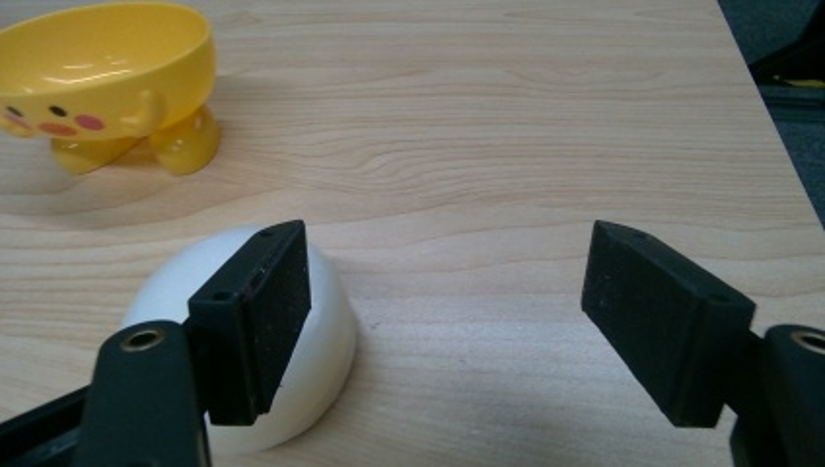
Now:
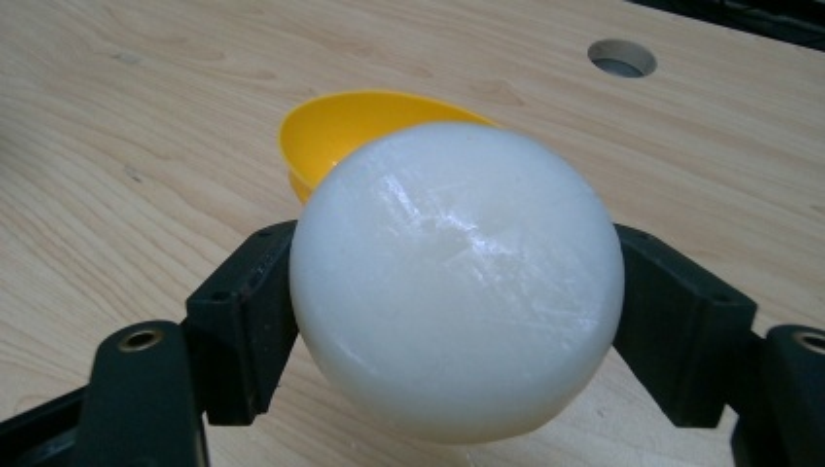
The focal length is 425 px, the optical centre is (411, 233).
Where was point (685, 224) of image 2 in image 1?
[401, 57]
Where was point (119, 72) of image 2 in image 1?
out of view
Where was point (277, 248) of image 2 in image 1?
on the gripper
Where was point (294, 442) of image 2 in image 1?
[26, 330]
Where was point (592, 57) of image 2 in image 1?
out of view
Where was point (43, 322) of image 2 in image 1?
out of view
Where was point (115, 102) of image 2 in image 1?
out of view
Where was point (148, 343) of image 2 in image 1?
on the gripper
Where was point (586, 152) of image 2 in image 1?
[317, 36]
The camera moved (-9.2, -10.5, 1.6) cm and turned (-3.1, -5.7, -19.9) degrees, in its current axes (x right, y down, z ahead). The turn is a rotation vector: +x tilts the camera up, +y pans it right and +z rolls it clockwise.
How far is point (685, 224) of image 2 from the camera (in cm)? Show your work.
In image 1: (401, 57)
Lens distortion: small
With the camera's turn undone = (401, 57) rotated by (3.1, 5.7, 19.9) degrees = (510, 43)
Parallax in y = 43 − 224 = -181 px
Pixels from centre = 43 − 233 = -190 px
Depth = (focal length × move down − pixels from centre × move ahead) / parallax = (425 × (-10.5) − (-190) × 1.6) / (-181) = (-4462.5 − (-304)) / (-181) = -4158.5 / (-181) = 23.0 cm
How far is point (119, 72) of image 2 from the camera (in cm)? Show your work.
In image 1: out of view, so can't triangulate
Depth by eye ≈ 30.5 cm
